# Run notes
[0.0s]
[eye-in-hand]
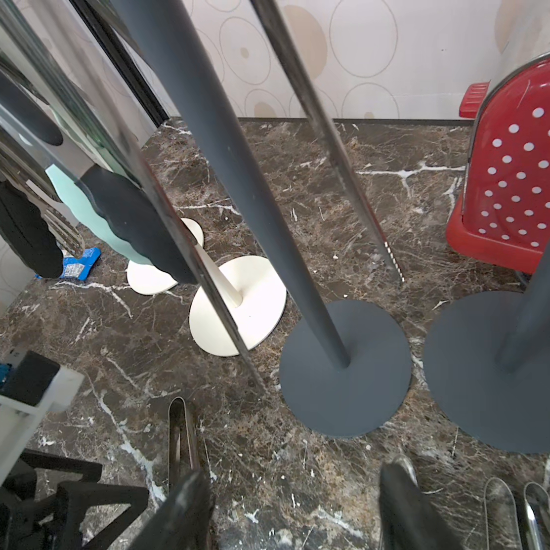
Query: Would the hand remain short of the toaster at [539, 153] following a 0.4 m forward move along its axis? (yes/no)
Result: no
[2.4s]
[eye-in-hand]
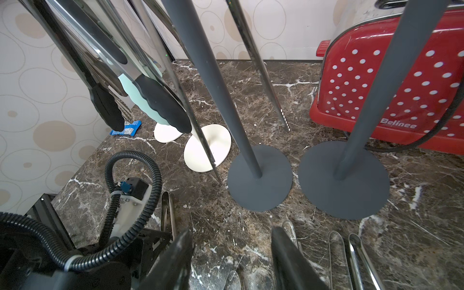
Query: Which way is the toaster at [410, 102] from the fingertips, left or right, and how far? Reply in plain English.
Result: Taken left-right from the claw, the toaster at [410, 102] is located 0.253 m to the right.
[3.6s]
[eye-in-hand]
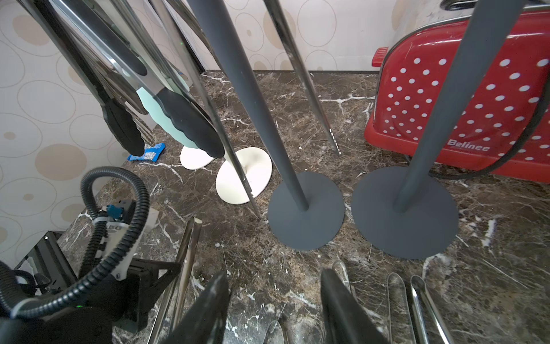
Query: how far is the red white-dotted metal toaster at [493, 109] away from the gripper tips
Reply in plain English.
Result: The red white-dotted metal toaster at [493, 109] is located 0.299 m from the end effector's fingertips.
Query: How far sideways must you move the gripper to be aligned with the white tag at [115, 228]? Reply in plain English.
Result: Relative to the jaws, the side-to-side position of the white tag at [115, 228] is 0.203 m to the left.
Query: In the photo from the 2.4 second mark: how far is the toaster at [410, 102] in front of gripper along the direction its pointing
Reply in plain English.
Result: The forward distance from the fingertips along the gripper's pointing direction to the toaster at [410, 102] is 0.170 m.
